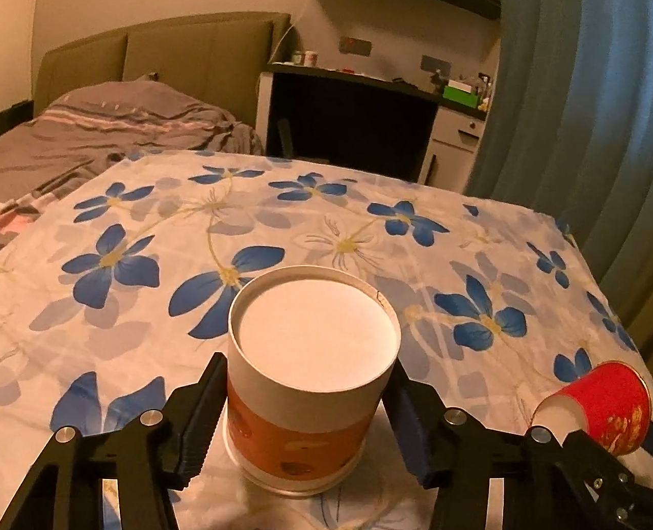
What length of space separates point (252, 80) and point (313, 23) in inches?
20.76

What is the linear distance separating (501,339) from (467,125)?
45.25 inches

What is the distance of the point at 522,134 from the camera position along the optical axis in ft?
2.636

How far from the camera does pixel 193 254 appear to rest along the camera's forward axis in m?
0.241

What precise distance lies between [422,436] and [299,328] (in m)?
0.047

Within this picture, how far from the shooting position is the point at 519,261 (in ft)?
1.118

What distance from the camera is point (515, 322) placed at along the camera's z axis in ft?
0.796

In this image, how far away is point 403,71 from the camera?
145.0cm

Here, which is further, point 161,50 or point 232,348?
point 161,50

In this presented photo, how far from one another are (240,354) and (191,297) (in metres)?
0.141

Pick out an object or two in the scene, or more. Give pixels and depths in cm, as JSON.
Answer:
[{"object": "dark desk", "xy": [348, 110], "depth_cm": 128.2}, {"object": "bed", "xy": [53, 151], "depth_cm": 80.5}, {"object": "flowered tablecloth", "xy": [206, 242], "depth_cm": 25.7}]

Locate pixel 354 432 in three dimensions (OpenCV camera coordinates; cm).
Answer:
(1.0, 5.6, 9.2)

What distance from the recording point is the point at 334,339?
9.0 cm

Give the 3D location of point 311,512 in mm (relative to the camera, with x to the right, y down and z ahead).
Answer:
(-4, 110, 106)

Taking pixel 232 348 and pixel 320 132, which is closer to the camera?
pixel 232 348

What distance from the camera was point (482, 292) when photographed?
0.270 m

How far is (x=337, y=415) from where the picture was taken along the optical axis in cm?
8.0

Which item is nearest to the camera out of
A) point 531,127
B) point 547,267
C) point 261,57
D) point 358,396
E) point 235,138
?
point 358,396
